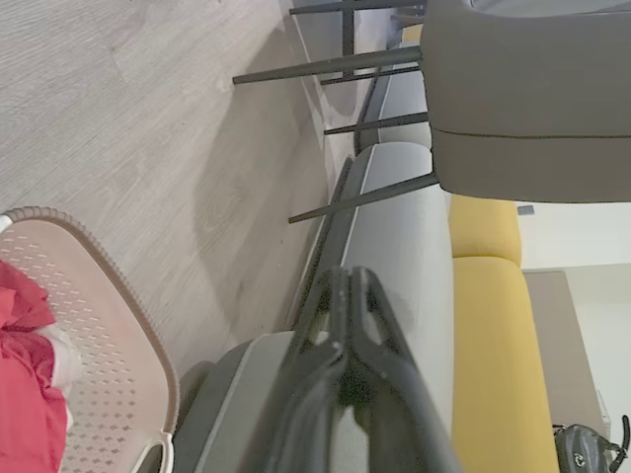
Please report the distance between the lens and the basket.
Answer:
It's roughly 55.7 cm from the lens.
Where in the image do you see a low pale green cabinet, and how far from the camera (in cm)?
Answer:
I can't spot any low pale green cabinet.
